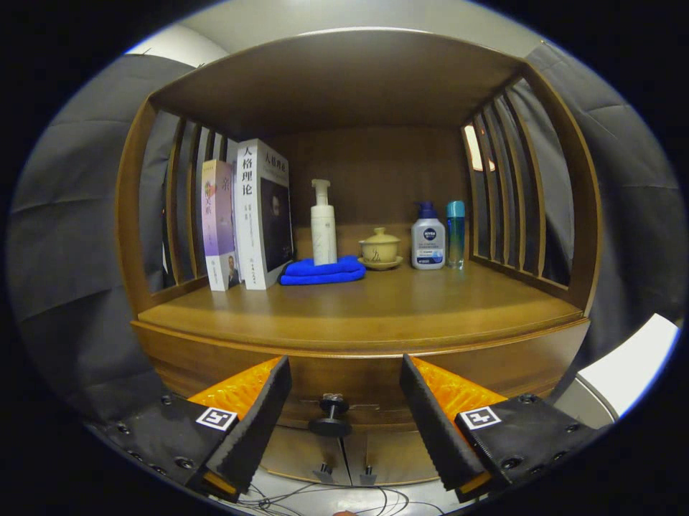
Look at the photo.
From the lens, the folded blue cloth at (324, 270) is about 36cm away.
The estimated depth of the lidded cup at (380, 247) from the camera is 40cm.
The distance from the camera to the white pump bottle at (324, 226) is 40cm.
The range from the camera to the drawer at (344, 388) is 16cm.
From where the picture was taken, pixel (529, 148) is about 21cm away.
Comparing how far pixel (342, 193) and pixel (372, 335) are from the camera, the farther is pixel (342, 193).
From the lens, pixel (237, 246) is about 36cm away.
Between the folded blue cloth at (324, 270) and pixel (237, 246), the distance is 15cm.
